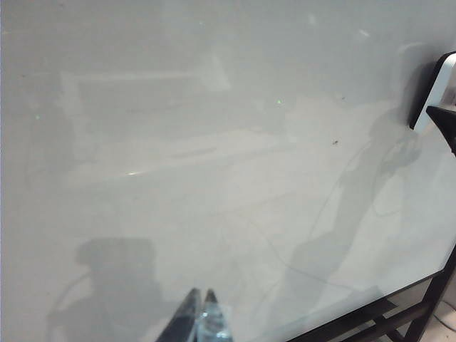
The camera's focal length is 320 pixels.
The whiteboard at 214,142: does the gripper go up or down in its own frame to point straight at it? Down.
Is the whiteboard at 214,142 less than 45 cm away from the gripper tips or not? Yep.
